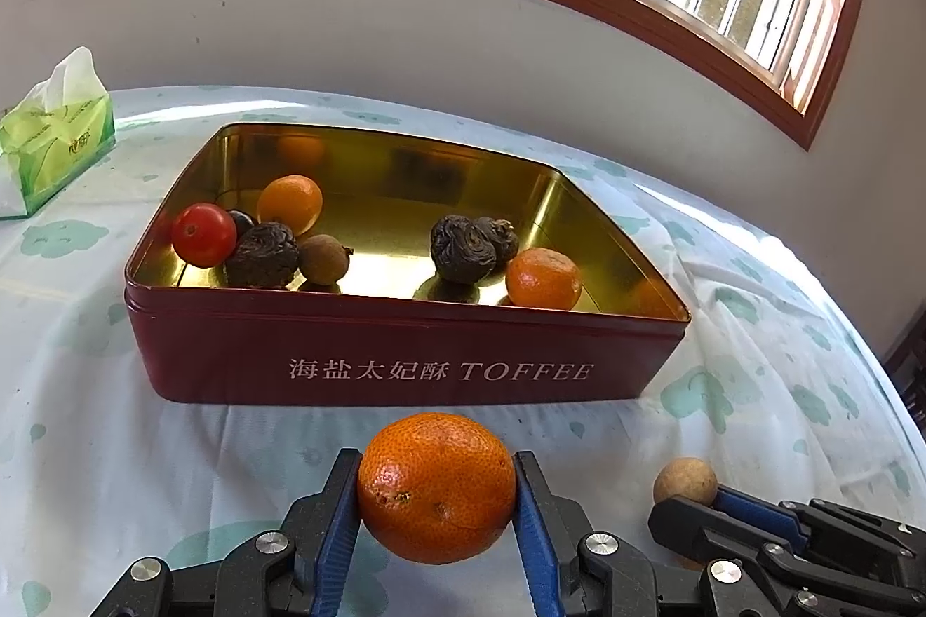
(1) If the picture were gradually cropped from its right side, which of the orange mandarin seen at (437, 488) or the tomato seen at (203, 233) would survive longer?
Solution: the tomato
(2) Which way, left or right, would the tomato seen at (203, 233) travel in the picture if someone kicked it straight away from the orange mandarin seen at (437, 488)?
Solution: left
